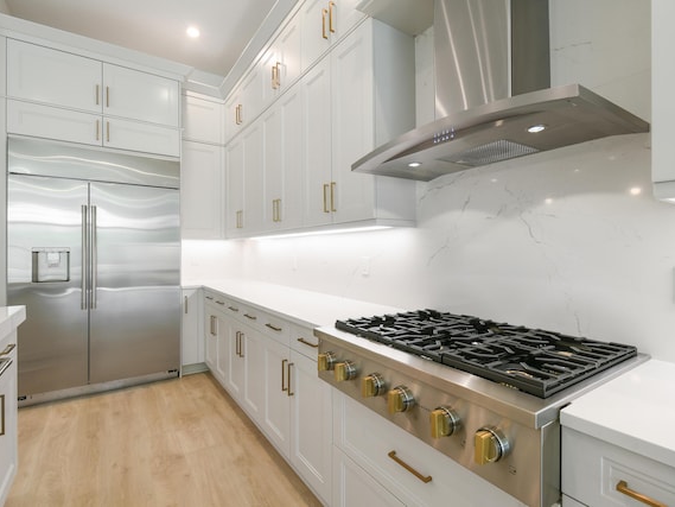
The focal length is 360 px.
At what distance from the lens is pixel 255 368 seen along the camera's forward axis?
7.58ft

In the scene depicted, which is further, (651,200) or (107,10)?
(107,10)

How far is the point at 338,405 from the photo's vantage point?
1478 millimetres

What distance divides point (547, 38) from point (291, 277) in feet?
7.76

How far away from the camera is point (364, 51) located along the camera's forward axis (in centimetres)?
178

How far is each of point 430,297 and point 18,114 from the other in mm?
3315

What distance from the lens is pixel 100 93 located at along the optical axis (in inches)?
120

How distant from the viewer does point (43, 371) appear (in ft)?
9.28

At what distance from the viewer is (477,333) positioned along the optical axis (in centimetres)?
140

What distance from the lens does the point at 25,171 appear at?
2731mm

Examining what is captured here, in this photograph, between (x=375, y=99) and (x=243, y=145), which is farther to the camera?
(x=243, y=145)

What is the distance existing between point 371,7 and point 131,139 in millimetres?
2510

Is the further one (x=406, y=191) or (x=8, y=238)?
(x=8, y=238)

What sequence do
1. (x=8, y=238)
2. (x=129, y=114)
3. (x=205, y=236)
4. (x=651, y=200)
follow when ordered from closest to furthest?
(x=651, y=200), (x=8, y=238), (x=129, y=114), (x=205, y=236)

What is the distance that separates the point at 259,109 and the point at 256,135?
0.21m

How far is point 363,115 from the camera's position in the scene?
70.8 inches

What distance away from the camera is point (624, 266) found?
1197 mm

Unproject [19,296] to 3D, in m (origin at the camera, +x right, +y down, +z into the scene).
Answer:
(-2.40, 0.32, 2.70)

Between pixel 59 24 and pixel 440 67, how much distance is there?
3.56m

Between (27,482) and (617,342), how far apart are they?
9.37 ft

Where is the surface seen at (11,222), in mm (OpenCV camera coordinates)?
(-2439, -231, 2672)

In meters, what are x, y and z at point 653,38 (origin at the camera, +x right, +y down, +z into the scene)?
(0.76, -0.52, 0.87)

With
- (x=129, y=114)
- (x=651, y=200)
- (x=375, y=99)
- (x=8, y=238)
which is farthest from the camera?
(x=129, y=114)
